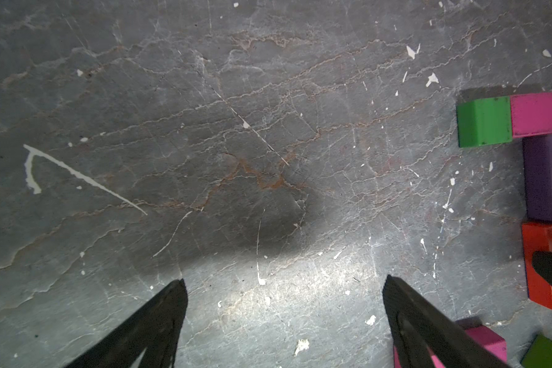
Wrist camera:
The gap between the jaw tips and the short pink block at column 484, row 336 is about 6.7 in.
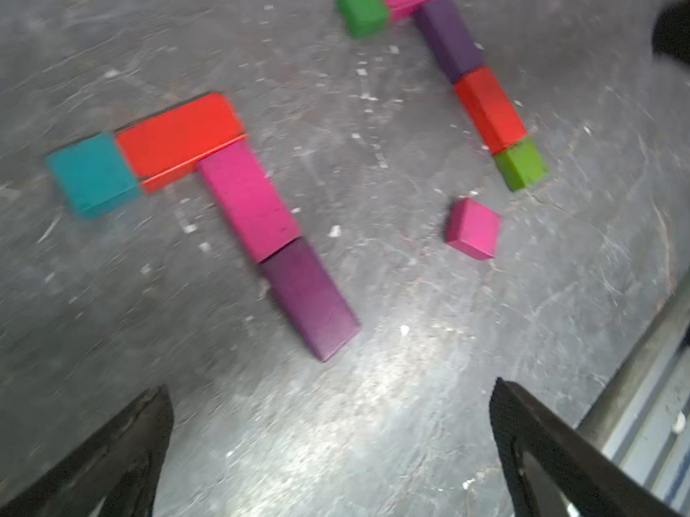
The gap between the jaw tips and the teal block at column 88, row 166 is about 6.1 in.
